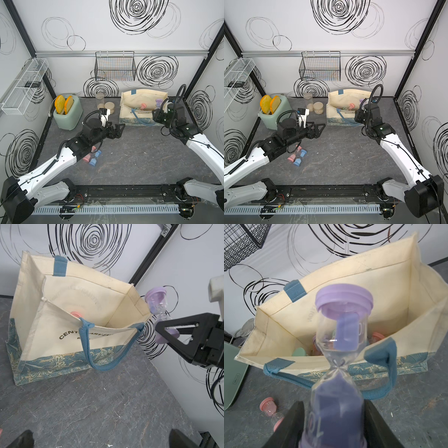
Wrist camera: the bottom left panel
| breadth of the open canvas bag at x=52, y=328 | 12 inches |
